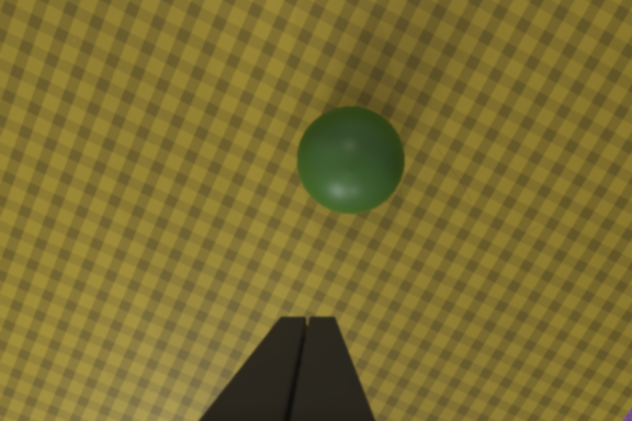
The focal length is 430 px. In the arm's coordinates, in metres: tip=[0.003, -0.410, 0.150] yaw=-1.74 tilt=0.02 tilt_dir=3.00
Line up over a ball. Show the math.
Ball: at (350, 159)
Where the gripper would land: (331, 203)
Gap right in the image ≈ 0.011 m
Gap up in the image ≈ 0.027 m
Image right, in the arm's axes = (cos(yaw), sin(yaw)) = (cos(-1.74), sin(-1.74)) = (-0.168, -0.986)
Image up, in the arm's axes = (-sin(yaw), cos(yaw)) = (0.986, -0.168)
Move = gap right · image right + gap up · image up = 0.011 · (-0.168, -0.986) + 0.027 · (0.986, -0.168) = (0.025, -0.015) m
New position = tip + move = (0.003, -0.410) + (0.025, -0.015) = (0.028, -0.425) m
Distance to move = √(0.025² + (-0.015)²) = 0.029 m
Lined up to begin with (within 0.02 m)? 0.029 ≥ 0.02, so no
